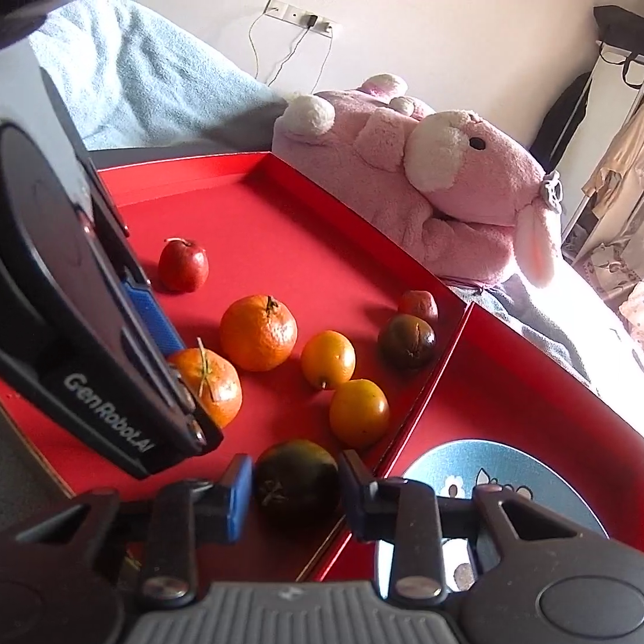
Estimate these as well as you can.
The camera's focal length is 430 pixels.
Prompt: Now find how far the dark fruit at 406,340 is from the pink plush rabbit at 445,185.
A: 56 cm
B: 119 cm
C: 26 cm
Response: C: 26 cm

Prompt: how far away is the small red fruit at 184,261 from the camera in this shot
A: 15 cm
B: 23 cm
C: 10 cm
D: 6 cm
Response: B: 23 cm

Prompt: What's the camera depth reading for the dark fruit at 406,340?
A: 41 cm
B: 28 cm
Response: B: 28 cm

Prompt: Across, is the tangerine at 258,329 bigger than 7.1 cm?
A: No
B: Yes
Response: A: No

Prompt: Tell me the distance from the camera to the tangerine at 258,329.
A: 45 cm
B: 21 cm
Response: B: 21 cm

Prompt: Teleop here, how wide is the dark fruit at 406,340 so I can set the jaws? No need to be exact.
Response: 4 cm.

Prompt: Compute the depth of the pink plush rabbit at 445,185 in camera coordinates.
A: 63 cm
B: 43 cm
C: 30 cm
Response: B: 43 cm

